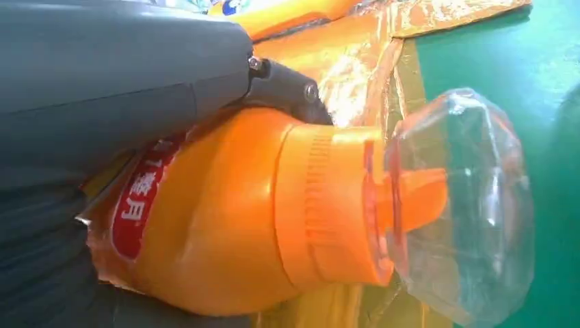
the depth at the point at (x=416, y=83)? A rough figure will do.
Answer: 8 in
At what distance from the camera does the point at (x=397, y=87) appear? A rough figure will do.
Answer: 8 in
